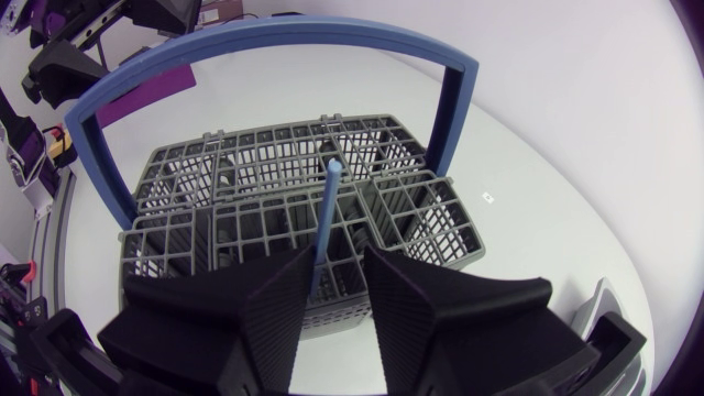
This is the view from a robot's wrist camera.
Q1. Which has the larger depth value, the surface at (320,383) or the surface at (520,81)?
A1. the surface at (520,81)

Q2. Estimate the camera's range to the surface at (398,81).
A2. 56.1 cm

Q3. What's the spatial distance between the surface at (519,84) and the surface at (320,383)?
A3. 62.6 cm

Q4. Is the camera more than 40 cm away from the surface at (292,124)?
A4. nope

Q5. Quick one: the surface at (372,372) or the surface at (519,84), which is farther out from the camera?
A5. the surface at (519,84)

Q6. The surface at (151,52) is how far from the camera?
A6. 6.0 cm

